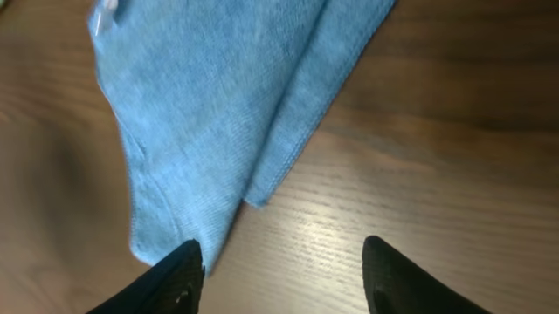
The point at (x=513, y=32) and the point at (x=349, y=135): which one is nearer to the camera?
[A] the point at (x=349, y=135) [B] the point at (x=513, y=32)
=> [B]
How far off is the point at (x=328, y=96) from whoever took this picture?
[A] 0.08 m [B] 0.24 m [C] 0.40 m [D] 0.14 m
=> [D]
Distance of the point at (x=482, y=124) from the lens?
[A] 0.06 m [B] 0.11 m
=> [B]
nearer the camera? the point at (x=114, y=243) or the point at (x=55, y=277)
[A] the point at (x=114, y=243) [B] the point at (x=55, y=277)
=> [A]
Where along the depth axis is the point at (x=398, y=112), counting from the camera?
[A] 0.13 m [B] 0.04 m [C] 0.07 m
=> [A]
